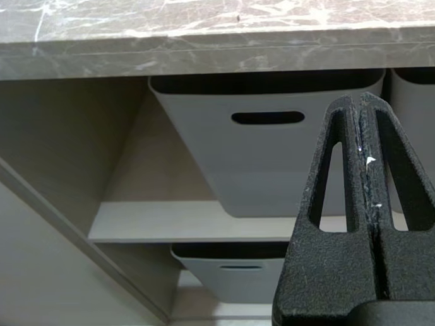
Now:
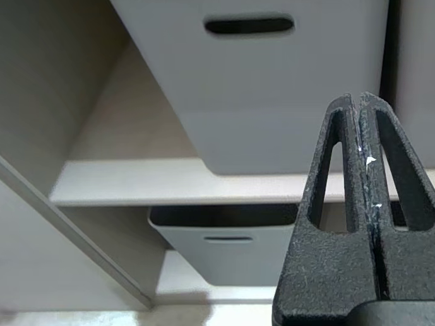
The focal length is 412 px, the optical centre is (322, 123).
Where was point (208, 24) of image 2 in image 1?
[235, 117]
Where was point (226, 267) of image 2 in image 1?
[239, 290]
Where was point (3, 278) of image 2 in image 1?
[38, 299]
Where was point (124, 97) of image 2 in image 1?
[149, 142]
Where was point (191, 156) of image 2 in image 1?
[211, 199]
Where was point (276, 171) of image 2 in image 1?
[286, 214]
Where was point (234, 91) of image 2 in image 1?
[254, 160]
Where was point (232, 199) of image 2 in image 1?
[247, 239]
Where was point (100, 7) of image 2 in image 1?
hidden
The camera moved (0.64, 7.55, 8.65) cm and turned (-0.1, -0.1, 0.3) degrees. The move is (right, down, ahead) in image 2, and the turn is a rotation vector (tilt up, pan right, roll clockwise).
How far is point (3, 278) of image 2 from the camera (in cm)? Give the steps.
In image 1: (38, 299)
Lens distortion: small
Without the rotation = (38, 299) rotated by (0.1, 0.1, -0.3) degrees = (40, 299)
Shift in x = 40 - 3 = 37 px
Pixels from centre = 40 - 322 = -282 px
Depth = (focal length * move right - pixels from centre * move ahead) / shift = (412 * 0.64 - (-282) * 8.65) / 37 = (263.68 - (-2439.3)) / 37 = 2702.98 / 37 = 73.1 cm
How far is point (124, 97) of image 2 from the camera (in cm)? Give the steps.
In image 1: (149, 142)
Lens distortion: small
Without the rotation = (149, 142) rotated by (0.1, 0.1, -0.3) degrees = (150, 142)
Shift in y = 142 - 97 = 45 px
Pixels from centre = 142 - 123 = 19 px
Depth = (focal length * move down - pixels from centre * move ahead) / shift = (412 * 7.55 - 19 * 8.65) / 45 = (3110.6 - 164.35) / 45 = 2946.25 / 45 = 65.5 cm
